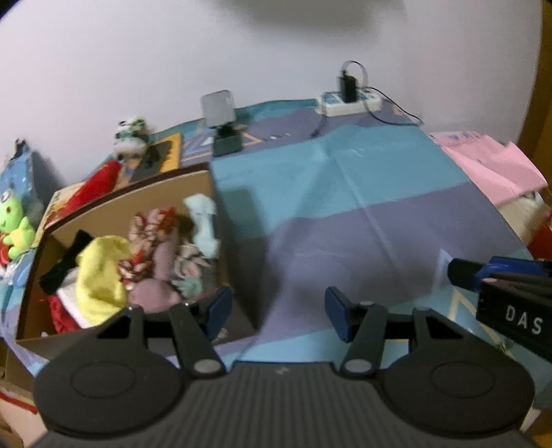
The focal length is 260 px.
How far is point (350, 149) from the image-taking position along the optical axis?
47.7cm

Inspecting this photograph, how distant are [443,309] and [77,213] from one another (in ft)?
1.746

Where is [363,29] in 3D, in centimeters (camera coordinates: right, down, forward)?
(20.9, -52.7, 50.4)

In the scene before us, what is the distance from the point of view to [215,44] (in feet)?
1.589

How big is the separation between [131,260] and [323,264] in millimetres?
234

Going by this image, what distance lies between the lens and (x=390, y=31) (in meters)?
0.508

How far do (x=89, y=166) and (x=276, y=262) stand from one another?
69.5 cm

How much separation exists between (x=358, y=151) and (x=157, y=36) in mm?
544

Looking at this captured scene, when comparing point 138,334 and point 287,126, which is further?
point 287,126

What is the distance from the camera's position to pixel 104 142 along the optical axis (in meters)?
0.576

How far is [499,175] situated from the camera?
45.0 cm

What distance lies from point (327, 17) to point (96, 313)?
0.736 metres

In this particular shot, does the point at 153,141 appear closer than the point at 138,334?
No

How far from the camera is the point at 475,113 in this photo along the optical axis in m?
0.744

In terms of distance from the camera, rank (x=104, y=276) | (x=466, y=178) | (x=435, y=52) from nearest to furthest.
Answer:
1. (x=104, y=276)
2. (x=466, y=178)
3. (x=435, y=52)

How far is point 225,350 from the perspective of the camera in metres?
0.258

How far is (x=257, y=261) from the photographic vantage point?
341mm

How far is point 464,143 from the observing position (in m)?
0.624

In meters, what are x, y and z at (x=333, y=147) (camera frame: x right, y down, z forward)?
(0.096, -0.159, 0.483)

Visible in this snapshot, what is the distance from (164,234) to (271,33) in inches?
20.99

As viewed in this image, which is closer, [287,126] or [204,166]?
[204,166]

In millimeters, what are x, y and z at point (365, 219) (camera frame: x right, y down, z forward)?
(119, -13, 366)

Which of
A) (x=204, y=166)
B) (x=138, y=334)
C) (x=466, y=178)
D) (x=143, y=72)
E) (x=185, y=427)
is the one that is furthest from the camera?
(x=143, y=72)
